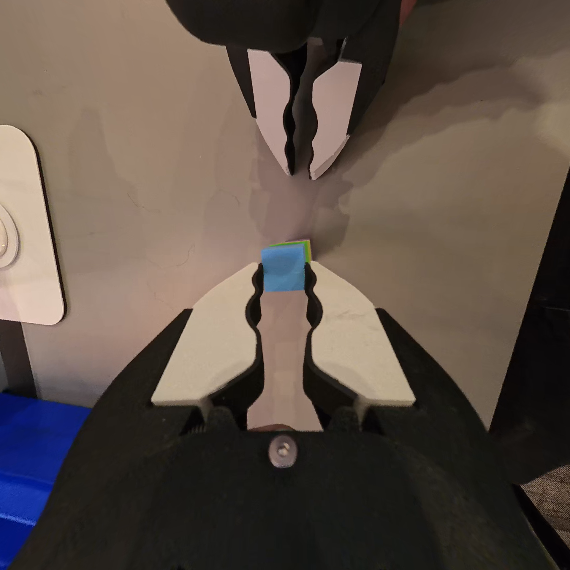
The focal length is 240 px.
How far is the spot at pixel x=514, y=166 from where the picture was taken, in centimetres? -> 19.4 cm
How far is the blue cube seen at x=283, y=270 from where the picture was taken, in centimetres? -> 13.9 cm
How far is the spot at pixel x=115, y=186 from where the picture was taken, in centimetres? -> 25.5 cm
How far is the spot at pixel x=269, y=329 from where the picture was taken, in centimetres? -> 26.3 cm
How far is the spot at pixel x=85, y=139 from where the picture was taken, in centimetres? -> 24.8 cm
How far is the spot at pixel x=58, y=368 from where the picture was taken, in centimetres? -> 32.8 cm
